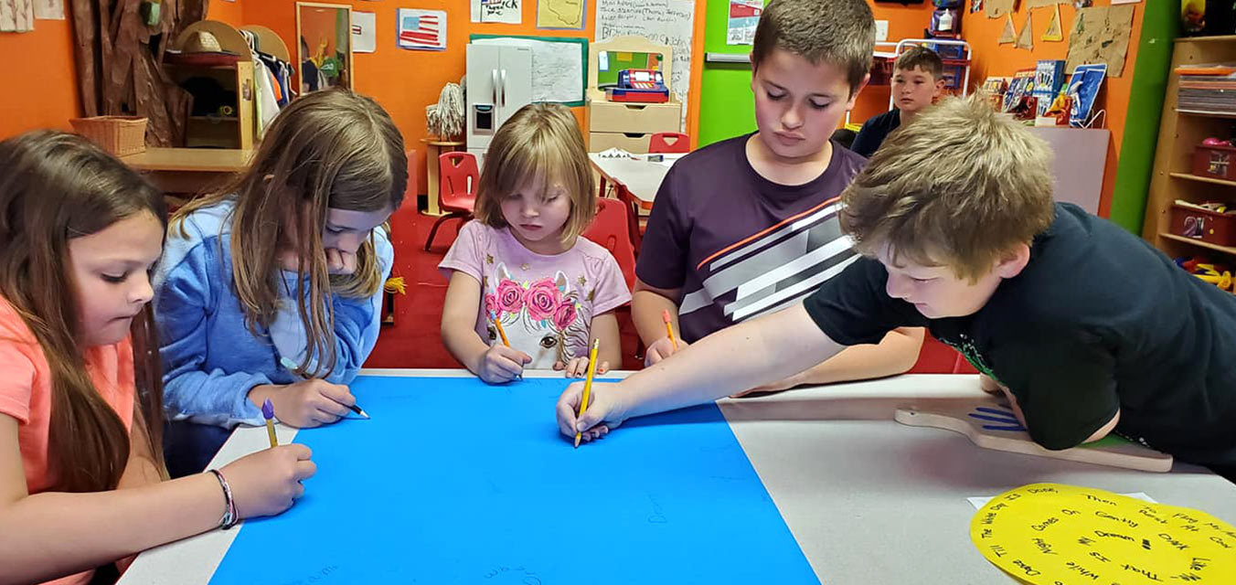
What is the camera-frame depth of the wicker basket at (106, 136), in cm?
292.6
